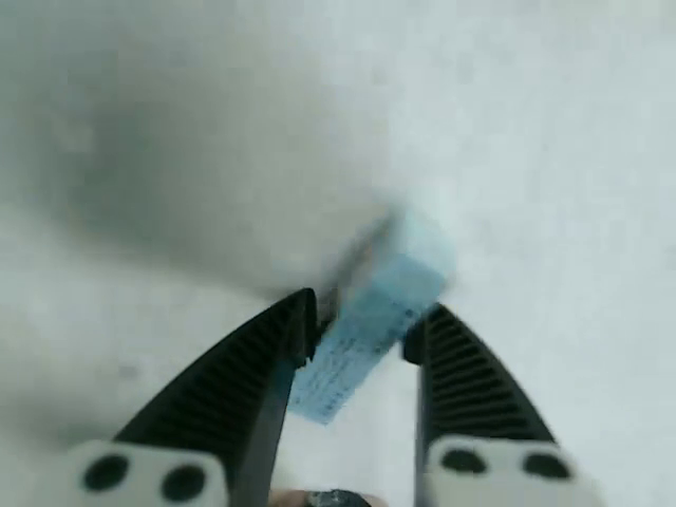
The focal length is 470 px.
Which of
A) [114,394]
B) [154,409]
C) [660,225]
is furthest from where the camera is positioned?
[114,394]

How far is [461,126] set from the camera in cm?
11.3

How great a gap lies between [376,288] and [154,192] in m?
0.063

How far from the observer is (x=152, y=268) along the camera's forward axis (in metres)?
0.139

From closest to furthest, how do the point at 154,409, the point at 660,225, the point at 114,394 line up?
1. the point at 154,409
2. the point at 660,225
3. the point at 114,394

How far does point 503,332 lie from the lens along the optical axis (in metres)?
0.150

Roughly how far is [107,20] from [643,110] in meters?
0.121

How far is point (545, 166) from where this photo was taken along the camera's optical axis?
118mm

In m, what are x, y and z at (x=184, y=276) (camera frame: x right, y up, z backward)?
(-0.049, -0.007, -0.140)

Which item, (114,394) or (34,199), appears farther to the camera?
(114,394)

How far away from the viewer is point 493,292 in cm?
14.1

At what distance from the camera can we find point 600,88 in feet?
0.354

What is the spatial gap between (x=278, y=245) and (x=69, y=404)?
4.27 inches

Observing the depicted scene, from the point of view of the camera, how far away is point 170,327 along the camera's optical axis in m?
0.152

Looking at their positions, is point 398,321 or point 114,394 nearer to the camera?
point 398,321

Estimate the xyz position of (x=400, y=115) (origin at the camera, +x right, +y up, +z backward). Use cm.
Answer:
(1.2, 3.3, -11.2)

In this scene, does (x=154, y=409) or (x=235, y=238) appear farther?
(x=235, y=238)

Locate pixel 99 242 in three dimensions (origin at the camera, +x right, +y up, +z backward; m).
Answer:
(-0.070, 0.003, -0.134)

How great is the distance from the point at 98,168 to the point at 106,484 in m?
0.079

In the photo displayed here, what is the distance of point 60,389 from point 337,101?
143mm

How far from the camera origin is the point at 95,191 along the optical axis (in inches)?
4.93

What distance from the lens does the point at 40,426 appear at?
0.596 ft

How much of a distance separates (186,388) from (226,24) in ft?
0.251
